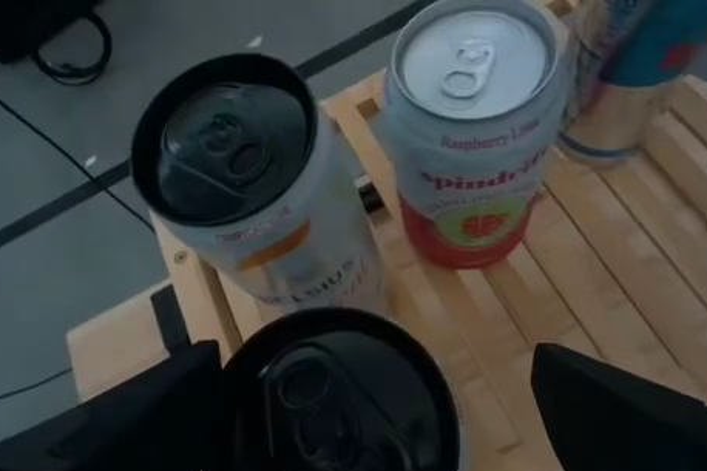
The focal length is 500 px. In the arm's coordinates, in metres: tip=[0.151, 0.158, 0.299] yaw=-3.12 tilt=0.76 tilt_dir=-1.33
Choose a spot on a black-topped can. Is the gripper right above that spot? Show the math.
Black-topped can: pixel (335, 440)
Spot straight below the gripper: (384, 369)
Gap right in the picture ≈ -0.009 m
Gap up in the picture ≈ -0.016 m
Picture right, in the arm's axes = (cos(yaw), sin(yaw)) = (cos(-3.12), sin(-3.12)) = (-1.000, -0.022)
Picture up, in the arm's axes = (-sin(yaw), cos(yaw)) = (0.022, -1.000)
Move = gap right × picture right + gap up × picture up = -0.009 × (-1.000, -0.022) + (-0.016) × (0.022, -1.000) = (0.009, 0.016) m
New position = tip + move = (0.151, 0.158) + (0.009, 0.016) = (0.160, 0.174) m
Distance to move = √(0.009² + 0.016²) = 0.018 m
Lined up (within 0.02 m)? 0.018 < 0.02, so yes
